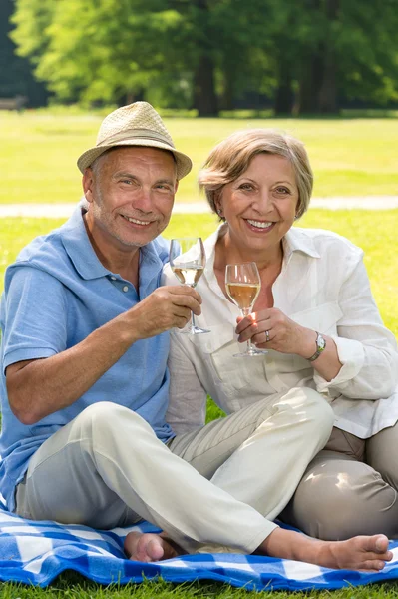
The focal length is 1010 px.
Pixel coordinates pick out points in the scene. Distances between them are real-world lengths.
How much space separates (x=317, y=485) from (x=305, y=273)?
0.94 metres

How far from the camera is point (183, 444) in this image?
4.31 meters

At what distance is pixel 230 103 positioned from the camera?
2104 inches

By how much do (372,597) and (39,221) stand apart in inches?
428

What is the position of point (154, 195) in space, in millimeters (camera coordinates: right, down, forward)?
(-184, -426, 4121)

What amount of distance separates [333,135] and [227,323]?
26.4 m

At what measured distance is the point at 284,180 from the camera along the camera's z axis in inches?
168

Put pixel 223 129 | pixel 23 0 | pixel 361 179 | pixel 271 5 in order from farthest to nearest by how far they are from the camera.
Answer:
pixel 23 0, pixel 271 5, pixel 223 129, pixel 361 179

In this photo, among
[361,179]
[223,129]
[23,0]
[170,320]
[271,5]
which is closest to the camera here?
[170,320]

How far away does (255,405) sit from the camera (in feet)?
13.9

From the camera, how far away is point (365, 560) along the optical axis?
3607mm

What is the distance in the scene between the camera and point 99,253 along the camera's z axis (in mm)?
4289

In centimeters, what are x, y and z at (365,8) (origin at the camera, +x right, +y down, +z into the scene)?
(770, -1344, 4659)

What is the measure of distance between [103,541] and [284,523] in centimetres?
83

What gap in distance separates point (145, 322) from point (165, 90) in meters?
50.6

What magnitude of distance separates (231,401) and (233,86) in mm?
51209

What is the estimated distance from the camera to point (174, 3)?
1849 inches

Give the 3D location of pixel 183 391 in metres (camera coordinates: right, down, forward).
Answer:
(-0.07, 0.41, 4.49)

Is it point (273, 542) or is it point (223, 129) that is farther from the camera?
point (223, 129)

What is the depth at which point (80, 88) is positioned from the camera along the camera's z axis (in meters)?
68.2

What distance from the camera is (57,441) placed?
3795 millimetres

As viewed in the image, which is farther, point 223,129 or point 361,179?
point 223,129
